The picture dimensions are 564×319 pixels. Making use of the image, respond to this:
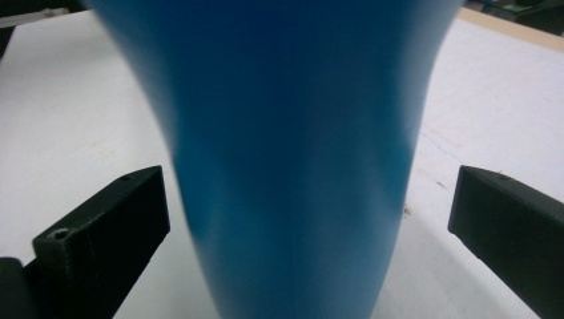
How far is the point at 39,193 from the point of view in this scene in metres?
0.183

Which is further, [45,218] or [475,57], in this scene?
[475,57]

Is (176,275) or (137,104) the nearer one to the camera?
(176,275)

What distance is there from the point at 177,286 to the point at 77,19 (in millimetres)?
461

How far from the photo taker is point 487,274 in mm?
132

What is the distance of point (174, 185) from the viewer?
18.3cm

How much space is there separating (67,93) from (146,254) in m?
0.264

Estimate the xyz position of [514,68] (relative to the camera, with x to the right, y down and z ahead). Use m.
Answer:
(0.209, -0.082, 0.258)

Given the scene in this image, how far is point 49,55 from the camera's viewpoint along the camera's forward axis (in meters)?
0.333

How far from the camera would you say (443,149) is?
0.191 m

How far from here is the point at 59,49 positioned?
0.344 meters

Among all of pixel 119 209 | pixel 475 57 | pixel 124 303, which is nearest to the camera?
pixel 119 209

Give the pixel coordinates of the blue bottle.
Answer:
(293,145)

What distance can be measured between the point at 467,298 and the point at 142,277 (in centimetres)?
15.0

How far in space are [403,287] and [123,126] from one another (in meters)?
0.222

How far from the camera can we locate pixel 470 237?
8.7 cm

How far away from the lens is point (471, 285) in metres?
0.130

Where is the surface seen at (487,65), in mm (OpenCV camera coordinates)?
(190, -86, 265)
